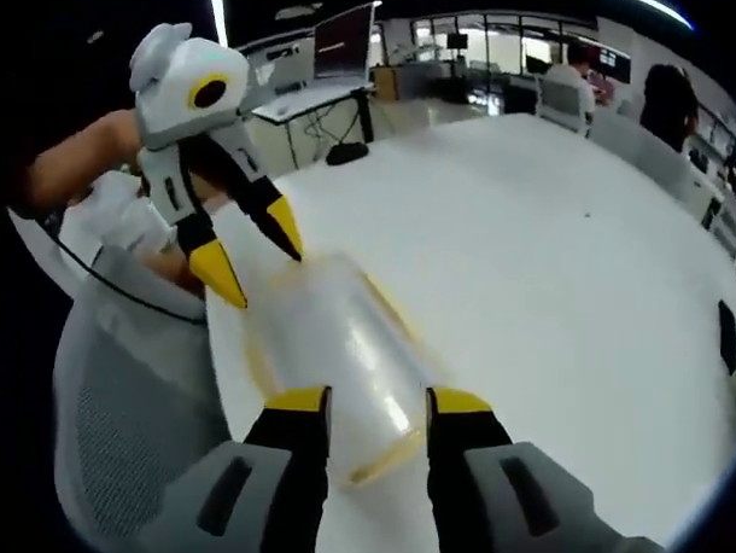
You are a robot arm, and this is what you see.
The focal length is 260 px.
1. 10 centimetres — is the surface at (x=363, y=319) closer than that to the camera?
No.
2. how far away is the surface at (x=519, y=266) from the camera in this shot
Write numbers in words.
Twenty-seven centimetres.
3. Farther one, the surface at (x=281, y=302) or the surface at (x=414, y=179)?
The surface at (x=414, y=179).
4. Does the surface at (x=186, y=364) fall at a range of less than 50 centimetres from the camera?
Yes.
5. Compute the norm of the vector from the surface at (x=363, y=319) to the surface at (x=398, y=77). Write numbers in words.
Five hundred one centimetres.
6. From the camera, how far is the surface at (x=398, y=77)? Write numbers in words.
Three hundred sixty-two centimetres.
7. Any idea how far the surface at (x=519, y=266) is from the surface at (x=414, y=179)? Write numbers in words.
Twenty-five centimetres.
